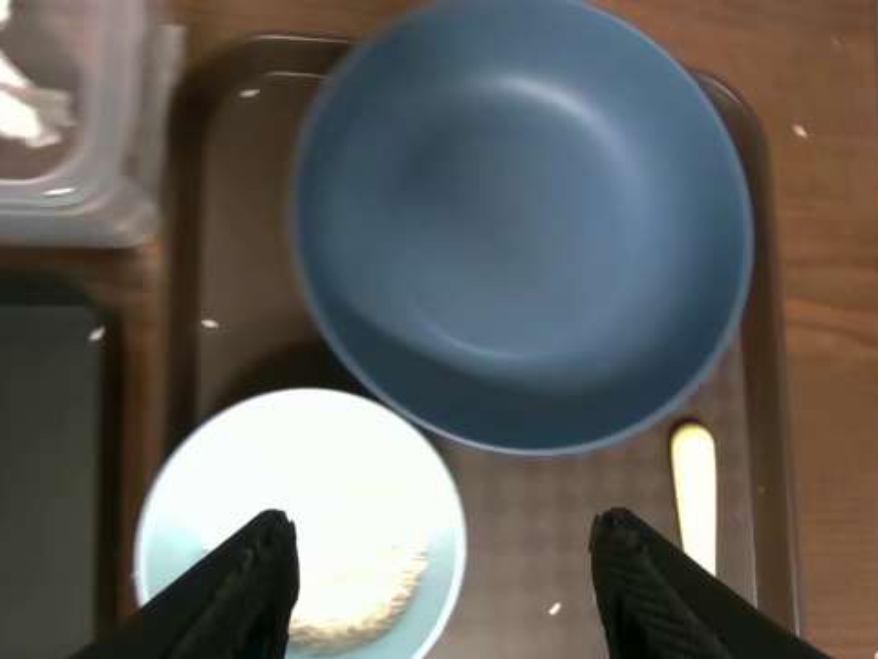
measured depth of the white bowl at <302, 445> (centimetres)	26.1
the white bowl at <302, 445> left or right of hand	left
